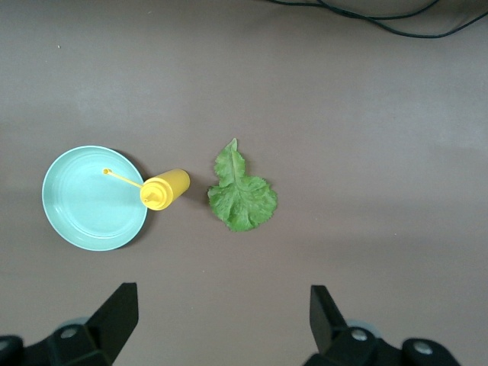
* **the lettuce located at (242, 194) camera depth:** 551mm.
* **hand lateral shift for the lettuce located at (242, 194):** 9mm to the right.
